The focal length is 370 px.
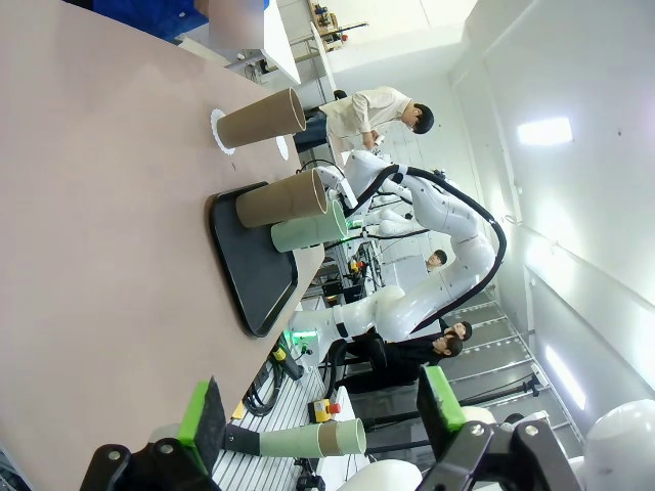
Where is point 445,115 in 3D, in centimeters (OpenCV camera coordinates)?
(187.0, -209.0, 532.5)

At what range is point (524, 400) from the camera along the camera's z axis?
343.1 centimetres

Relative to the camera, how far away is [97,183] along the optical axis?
34.5cm

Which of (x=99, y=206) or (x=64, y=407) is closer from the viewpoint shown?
(x=64, y=407)

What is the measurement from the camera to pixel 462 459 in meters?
0.075

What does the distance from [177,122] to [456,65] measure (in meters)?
5.183

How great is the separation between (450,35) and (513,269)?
3.153 metres

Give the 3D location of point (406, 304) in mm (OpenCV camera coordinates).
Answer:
(238, 161, 1064)

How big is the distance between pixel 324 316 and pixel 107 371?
90.4cm

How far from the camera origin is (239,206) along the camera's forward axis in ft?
2.201

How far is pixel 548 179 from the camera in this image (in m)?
3.205

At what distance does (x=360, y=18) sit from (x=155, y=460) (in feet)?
18.244

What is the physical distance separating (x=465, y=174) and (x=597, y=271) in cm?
326.1

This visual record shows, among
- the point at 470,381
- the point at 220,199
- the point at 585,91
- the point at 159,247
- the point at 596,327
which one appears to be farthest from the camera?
the point at 470,381

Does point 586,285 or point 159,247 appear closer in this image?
point 159,247

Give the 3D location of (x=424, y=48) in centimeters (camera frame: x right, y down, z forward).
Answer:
(110.8, -225.7, 365.5)

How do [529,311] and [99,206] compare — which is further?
[529,311]

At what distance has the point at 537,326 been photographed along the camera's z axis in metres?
4.081

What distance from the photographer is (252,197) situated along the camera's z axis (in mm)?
665

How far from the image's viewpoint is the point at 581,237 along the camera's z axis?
2.771m

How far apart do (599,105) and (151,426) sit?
3.066 m

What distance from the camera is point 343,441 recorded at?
755 millimetres

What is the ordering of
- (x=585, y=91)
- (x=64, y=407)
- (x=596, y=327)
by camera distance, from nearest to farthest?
(x=64, y=407), (x=585, y=91), (x=596, y=327)
